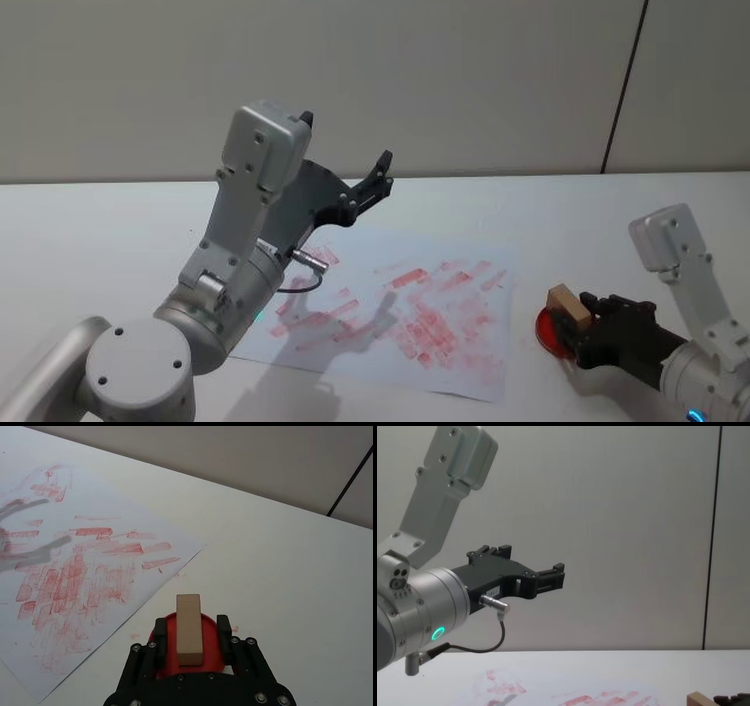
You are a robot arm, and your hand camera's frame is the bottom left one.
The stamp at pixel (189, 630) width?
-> 0.017 m
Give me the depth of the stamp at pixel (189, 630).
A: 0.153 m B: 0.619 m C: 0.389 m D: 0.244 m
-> A: 0.153 m
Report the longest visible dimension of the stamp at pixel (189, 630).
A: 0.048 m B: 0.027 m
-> A: 0.048 m
